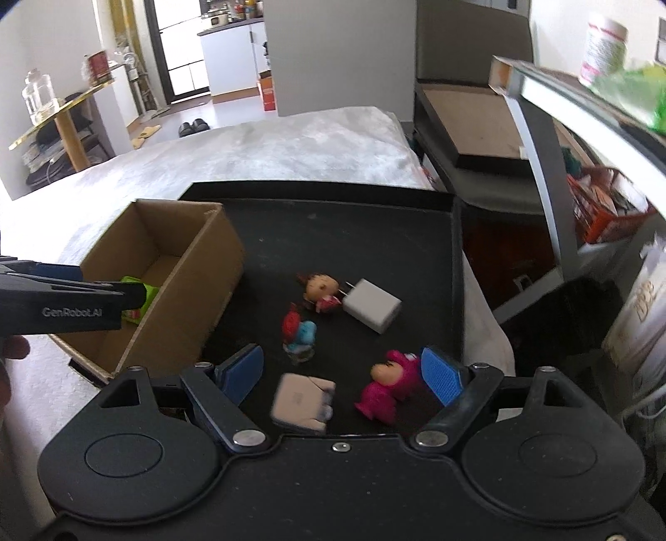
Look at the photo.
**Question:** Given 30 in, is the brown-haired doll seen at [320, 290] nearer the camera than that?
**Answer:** Yes.

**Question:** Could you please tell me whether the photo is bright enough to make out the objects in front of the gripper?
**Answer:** Yes, the lighting is bright enough to make those objects out clearly.

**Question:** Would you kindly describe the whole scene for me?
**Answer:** A gripper reaches toward a dark tray holding a few small toys and blocky items, with an open cardboard box beside it. They rest on a pale, cloth-like surface. A chair and a cluttered desk stand to the right, and a bright doorway is in the background.

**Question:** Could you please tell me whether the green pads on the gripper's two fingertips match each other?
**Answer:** They match, but they're blue, not green.

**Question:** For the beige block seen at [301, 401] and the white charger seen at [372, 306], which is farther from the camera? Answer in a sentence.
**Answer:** I'd go with the white charger.

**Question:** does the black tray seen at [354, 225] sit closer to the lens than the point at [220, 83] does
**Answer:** Yes.

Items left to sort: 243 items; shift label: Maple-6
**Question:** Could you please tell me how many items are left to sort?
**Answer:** There are 243 items left to sort.

